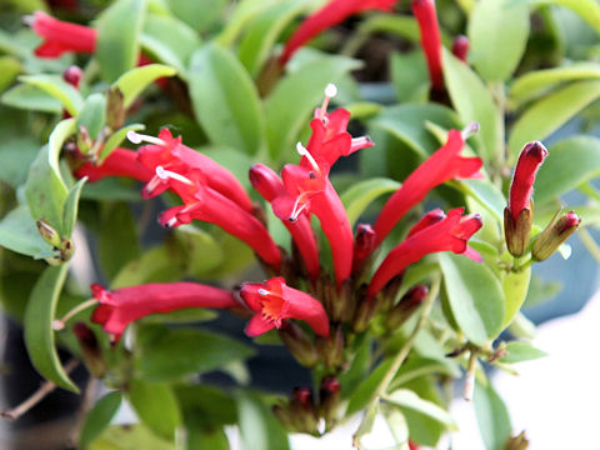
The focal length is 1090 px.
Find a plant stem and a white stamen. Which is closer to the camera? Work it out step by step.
Plant stem: at (403, 351), depth ≈ 39.5 cm
White stamen: at (144, 139), depth ≈ 35.8 cm
Compare the depths: 35.8 < 39.5
Closer to the camera: white stamen
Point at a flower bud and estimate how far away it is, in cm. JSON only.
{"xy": [555, 235], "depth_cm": 35.4}
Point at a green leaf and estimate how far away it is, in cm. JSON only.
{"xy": [45, 326], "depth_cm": 38.3}
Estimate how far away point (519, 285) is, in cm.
37.5
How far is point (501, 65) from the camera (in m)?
0.45
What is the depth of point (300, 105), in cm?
43.8
